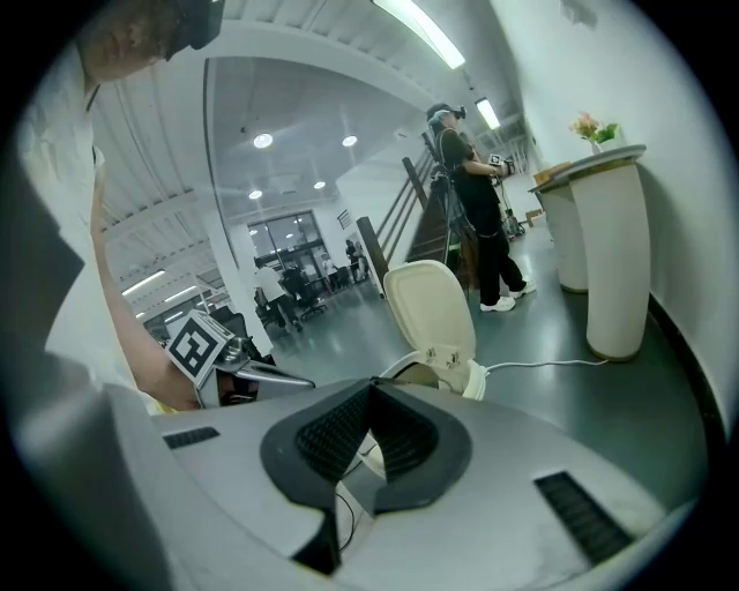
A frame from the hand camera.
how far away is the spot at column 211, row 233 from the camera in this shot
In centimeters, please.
221.8 centimeters
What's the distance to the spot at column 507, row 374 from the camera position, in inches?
25.9 inches
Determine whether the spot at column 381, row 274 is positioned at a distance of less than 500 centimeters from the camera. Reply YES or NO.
YES
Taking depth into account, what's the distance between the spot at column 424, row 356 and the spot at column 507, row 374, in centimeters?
60.9 centimeters
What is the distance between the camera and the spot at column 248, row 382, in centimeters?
17.3 centimeters
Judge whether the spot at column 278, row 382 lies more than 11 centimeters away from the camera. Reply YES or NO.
YES
